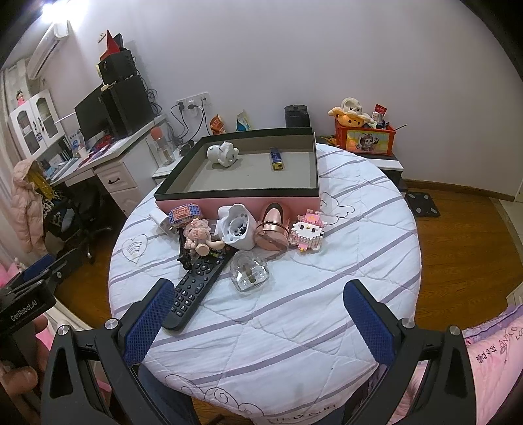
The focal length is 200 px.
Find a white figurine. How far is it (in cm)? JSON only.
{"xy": [222, 153], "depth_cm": 41.9}
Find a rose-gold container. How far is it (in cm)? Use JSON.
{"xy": [271, 227], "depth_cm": 25.9}
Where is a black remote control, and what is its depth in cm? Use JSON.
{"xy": [196, 287], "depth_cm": 24.0}
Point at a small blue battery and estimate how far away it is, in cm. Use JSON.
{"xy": [276, 159], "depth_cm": 40.2}
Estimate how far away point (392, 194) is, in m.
0.30
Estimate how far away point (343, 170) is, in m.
0.37
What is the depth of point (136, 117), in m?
0.97
